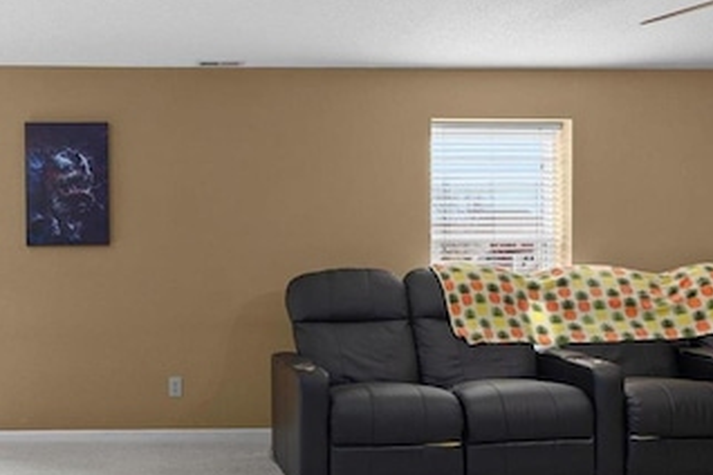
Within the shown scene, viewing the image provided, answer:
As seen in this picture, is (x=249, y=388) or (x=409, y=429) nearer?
(x=409, y=429)

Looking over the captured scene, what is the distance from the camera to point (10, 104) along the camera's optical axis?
192 inches

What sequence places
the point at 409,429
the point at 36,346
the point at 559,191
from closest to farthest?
the point at 409,429 < the point at 36,346 < the point at 559,191

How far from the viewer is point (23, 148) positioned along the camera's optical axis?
16.0ft

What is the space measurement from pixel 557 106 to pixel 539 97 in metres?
0.13

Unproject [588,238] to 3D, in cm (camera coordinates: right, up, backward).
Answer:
(146, -1, -563)

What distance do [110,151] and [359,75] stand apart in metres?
1.66

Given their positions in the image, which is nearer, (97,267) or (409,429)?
(409,429)

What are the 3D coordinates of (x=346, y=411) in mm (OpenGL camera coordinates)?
(-59, -852, -4019)

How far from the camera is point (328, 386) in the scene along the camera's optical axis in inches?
161

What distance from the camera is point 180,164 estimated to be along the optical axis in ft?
16.7

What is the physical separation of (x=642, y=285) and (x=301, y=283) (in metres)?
2.06

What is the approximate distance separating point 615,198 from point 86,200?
11.2 ft

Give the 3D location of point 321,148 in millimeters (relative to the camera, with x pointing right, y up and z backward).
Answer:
(-237, 566, -5277)

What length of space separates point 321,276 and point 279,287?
49cm

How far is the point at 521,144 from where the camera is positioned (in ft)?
18.6

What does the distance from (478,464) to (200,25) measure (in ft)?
8.62

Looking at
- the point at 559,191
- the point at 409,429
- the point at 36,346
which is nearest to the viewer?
the point at 409,429

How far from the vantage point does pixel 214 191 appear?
513 centimetres

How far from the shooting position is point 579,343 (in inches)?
199

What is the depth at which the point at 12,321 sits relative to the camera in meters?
4.83

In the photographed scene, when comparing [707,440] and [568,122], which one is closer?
[707,440]

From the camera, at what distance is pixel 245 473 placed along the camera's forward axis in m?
4.36
